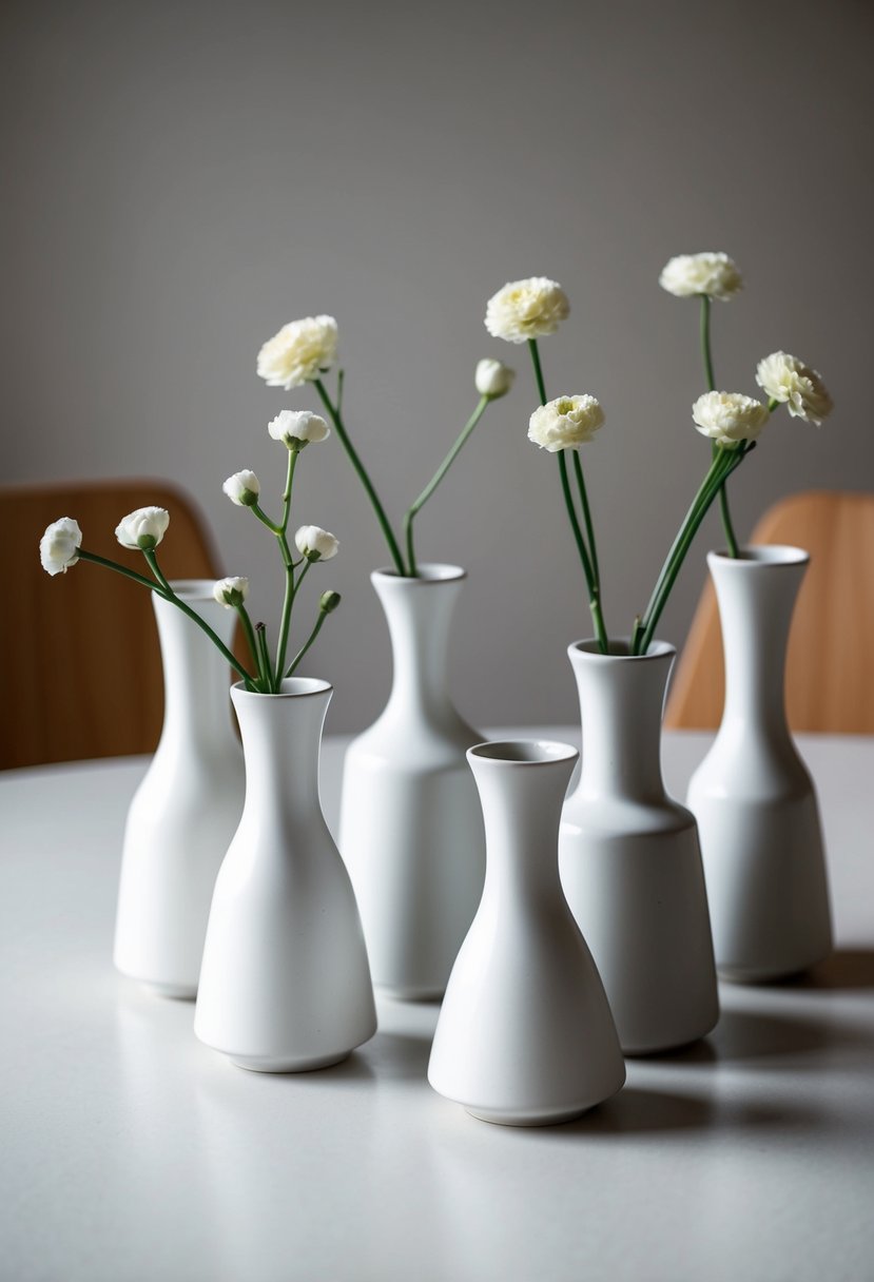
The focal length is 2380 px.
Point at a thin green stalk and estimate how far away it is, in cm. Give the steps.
Location: (362, 476)
Edges: (315, 379), (405, 576)
Size in pixels = √((405 - 315)² + (576 - 379)²) = 217 px
Actual size ≈ 8.7 cm
Distance = focal length × actual size / size in pixels = 2380 × 8.7 / 217 = 95.4 cm
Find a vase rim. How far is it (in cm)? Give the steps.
Location: (522, 752)
Edges: (467, 754), (578, 753)
Size in pixels = √((578 - 467)² + (754 - 753)²) = 111 px
Actual size ≈ 4.0 cm
Distance = focal length × actual size / size in pixels = 2380 × 4.0 / 111 = 85.8 cm
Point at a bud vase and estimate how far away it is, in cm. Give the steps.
Location: (761, 784)
Edges: (750, 550), (769, 977)
Size in pixels = √((769 - 750)² + (977 - 550)²) = 427 px
Actual size ≈ 17.7 cm
Distance = focal length × actual size / size in pixels = 2380 × 17.7 / 427 = 98.7 cm
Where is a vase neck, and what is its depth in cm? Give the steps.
Location: (195, 674)
Edges: (189, 585), (200, 750)
Size in pixels = √((200 - 189)² + (750 - 585)²) = 165 px
Actual size ≈ 6.8 cm
Distance = focal length × actual size / size in pixels = 2380 × 6.8 / 165 = 98.1 cm
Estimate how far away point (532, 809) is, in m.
0.843
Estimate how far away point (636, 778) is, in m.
0.920
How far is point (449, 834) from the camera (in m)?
0.962
